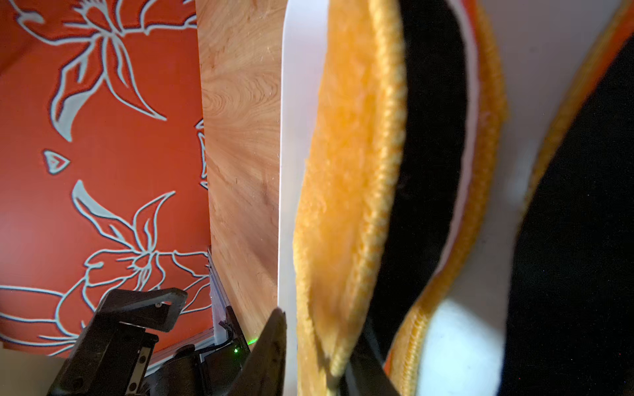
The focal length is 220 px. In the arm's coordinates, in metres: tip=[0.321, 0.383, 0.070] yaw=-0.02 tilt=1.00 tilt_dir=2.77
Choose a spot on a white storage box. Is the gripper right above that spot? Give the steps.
White storage box: at (292, 137)
Spot straight below the gripper: (387, 281)
Gap right in the picture ~ -0.039 m
Gap up in the picture ~ 0.072 m
Picture right, in the arm's axes = (cos(yaw), sin(yaw)) = (cos(-0.02), sin(-0.02)) = (1.000, -0.020)
Picture up, in the arm's axes = (-sin(yaw), cos(yaw)) = (0.020, 1.000)
Move = gap right * picture right + gap up * picture up = -0.039 * (1.000, -0.020) + 0.072 * (0.020, 1.000) = (-0.038, 0.073) m
New position = tip + move = (0.321, 0.383) + (-0.038, 0.073) = (0.283, 0.456) m
Distance to move = sqrt((-0.038)**2 + 0.073**2) = 0.082 m
Lined up (within 0.02 m)? 0.082 >= 0.02, so no
